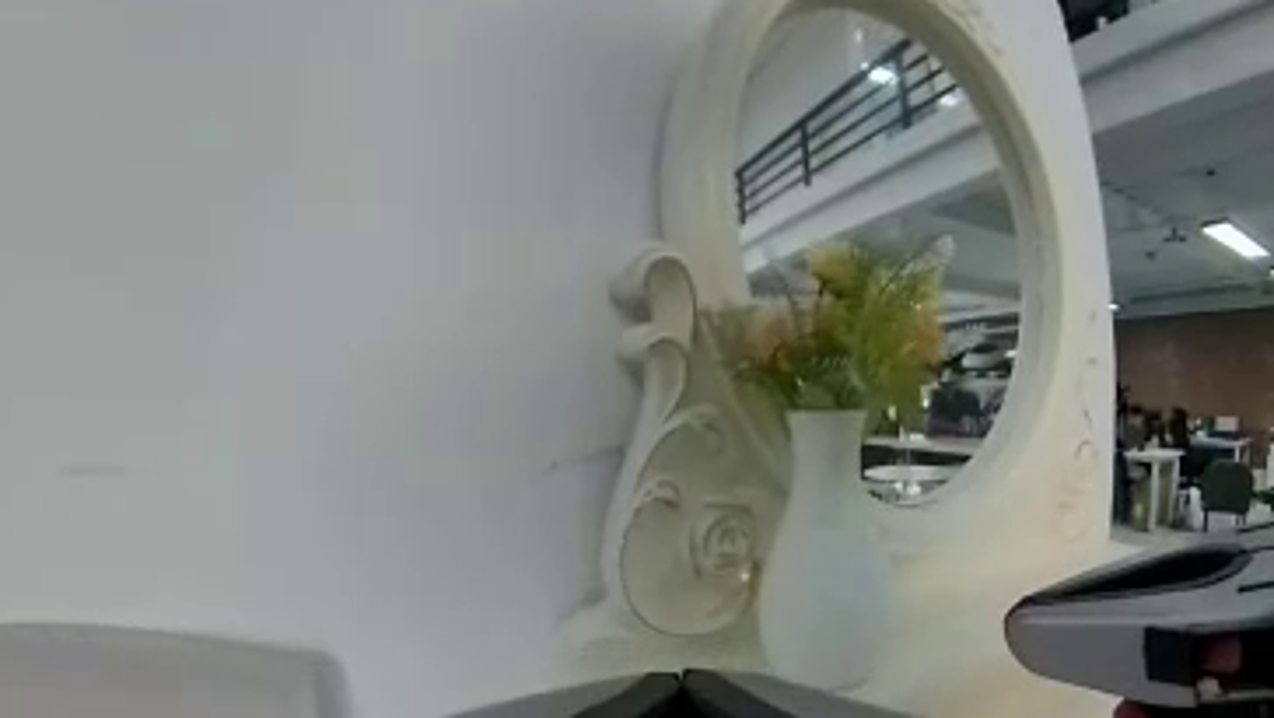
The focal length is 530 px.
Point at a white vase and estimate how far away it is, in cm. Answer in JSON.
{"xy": [820, 600], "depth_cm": 33.2}
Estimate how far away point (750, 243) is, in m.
0.41
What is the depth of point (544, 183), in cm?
41.0
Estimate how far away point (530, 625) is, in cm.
39.7
